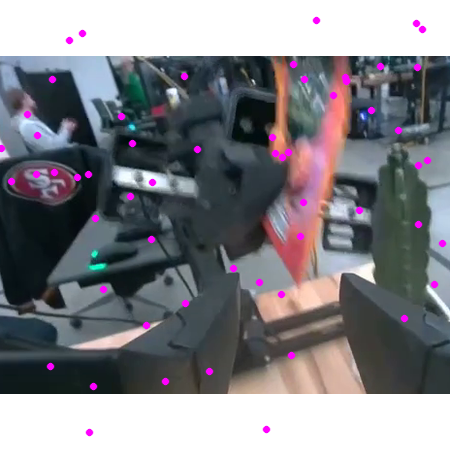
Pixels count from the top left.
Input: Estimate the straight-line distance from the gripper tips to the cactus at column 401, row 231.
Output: ~299 mm
